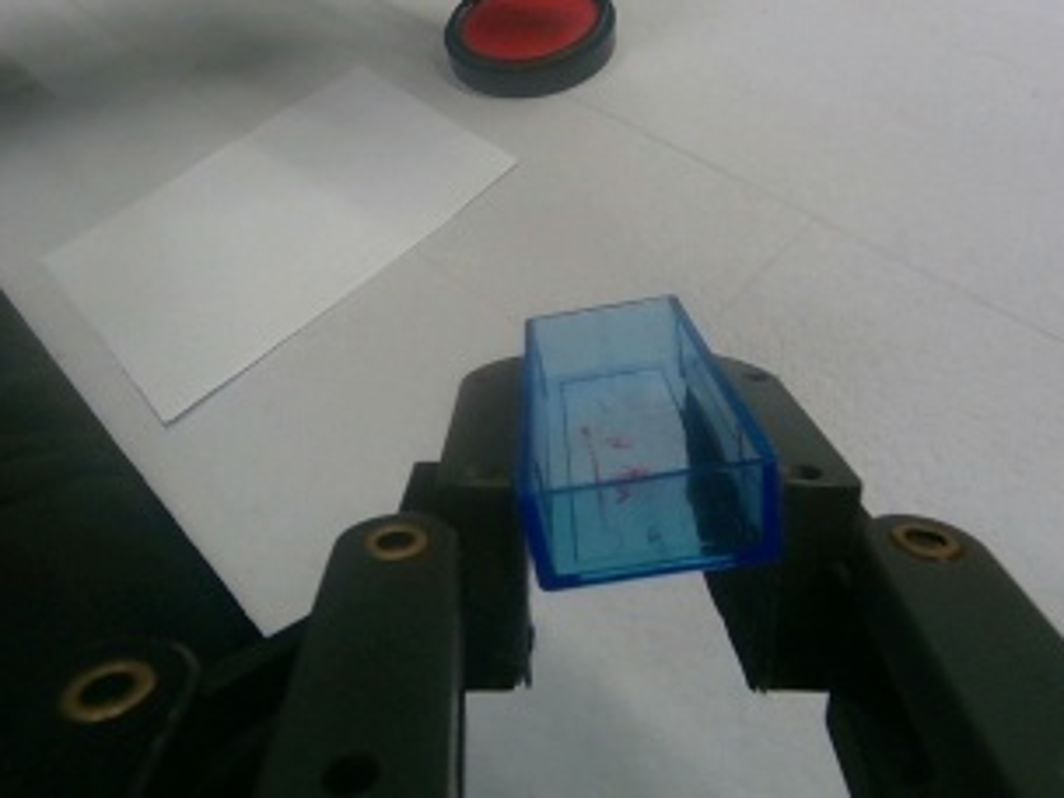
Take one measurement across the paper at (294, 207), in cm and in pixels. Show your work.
True span ≈ 14.4 cm
Edges: (105, 341), (431, 111)
Apparent span = √((431 − 105)² + (341 − 111)²) = 399 px
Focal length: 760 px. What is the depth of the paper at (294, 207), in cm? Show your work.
Distance from the camera = focal length × true span ÷ apparent span = 760 × 14.4 ÷ 399 = 27.4 cm
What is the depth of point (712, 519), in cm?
7.4
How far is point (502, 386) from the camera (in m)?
0.107
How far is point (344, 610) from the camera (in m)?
0.062
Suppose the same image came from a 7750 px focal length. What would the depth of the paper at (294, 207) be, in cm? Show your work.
Distance from the camera = focal length × true span ÷ apparent span = 7750 × 14.4 ÷ 399 = 279.7 cm
